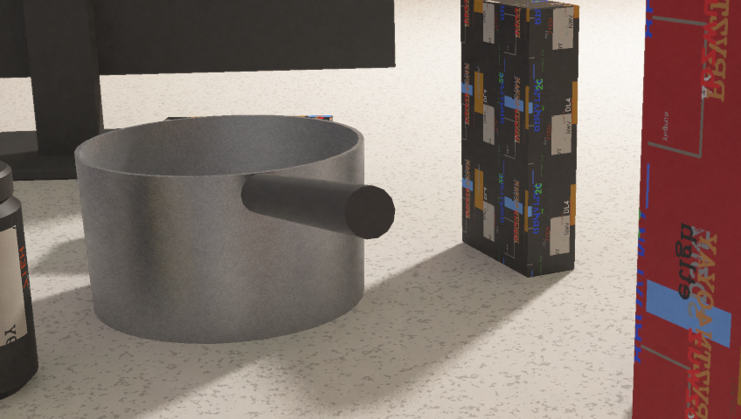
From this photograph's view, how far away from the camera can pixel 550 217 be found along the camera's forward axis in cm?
75.4

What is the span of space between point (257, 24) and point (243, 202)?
47.0 cm

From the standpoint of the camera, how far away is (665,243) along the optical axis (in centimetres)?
36.2

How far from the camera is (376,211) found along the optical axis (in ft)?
1.606

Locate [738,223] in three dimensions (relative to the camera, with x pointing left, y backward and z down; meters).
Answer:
(-0.101, -0.333, 0.004)

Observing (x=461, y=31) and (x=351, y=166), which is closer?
(x=351, y=166)

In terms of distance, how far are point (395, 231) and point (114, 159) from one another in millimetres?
212

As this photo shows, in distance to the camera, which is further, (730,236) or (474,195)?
(474,195)

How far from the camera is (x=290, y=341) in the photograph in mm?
666

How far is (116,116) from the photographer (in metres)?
1.311

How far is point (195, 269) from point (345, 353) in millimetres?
93

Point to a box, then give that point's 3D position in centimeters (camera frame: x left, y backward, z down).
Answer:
(520,132), at (-9.2, -74.2, -4.7)

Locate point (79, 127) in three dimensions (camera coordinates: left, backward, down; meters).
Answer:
(0.259, -1.082, -0.073)

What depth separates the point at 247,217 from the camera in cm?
64.8

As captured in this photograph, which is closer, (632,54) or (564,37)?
(564,37)

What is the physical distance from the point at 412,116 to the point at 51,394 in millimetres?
717

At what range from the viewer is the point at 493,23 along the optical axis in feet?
2.475

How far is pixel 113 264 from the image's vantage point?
2.215 ft
